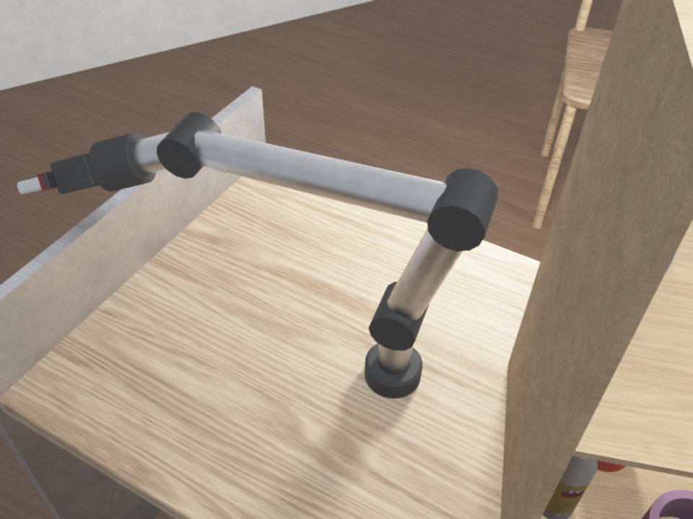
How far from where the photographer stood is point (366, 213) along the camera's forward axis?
1190mm

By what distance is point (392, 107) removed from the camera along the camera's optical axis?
8.425ft

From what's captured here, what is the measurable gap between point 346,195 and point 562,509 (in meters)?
0.432

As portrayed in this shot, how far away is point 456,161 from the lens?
2345 mm

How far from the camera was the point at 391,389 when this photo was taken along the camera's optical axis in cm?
91.0

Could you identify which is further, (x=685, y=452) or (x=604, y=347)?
(x=685, y=452)

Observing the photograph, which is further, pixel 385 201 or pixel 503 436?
pixel 503 436

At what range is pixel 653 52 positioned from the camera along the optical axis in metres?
0.470

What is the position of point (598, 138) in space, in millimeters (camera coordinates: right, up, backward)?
(221, 107, -608)

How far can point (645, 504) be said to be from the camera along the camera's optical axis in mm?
823

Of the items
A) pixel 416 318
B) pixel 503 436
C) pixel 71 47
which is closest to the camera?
pixel 416 318

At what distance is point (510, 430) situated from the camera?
846 mm

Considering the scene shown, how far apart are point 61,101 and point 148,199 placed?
1751 millimetres

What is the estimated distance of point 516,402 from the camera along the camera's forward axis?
2.742 ft

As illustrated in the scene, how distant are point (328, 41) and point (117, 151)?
7.161 feet

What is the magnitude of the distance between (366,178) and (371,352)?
0.953 feet

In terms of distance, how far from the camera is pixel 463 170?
0.714 metres

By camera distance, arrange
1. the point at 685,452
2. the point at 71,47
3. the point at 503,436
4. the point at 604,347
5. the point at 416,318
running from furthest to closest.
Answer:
the point at 71,47
the point at 503,436
the point at 416,318
the point at 685,452
the point at 604,347

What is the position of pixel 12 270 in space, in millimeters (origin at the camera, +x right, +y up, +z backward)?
(-938, -31, -1946)

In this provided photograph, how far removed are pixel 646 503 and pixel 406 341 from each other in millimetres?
343

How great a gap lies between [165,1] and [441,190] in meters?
2.341

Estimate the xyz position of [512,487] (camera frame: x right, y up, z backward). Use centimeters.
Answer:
(18.4, -25.3, -76.7)

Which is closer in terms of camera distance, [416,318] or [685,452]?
[685,452]
